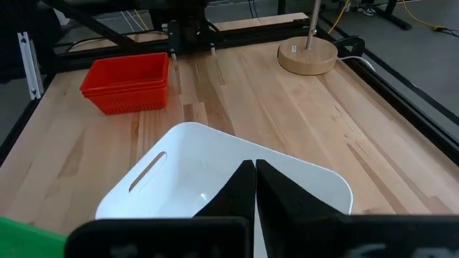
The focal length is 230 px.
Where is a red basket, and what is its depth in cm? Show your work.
Position in the image: (126, 93)
Edges: (80, 89), (167, 79)
Size in pixels = √((167 - 80)² + (89 - 79)²) = 88 px
Actual size ≈ 15.7 cm
Depth = focal length × actual size / size in pixels = 230 × 15.7 / 88 = 41.0 cm
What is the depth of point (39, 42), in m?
0.562
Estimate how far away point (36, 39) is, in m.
0.555
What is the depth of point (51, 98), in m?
0.529
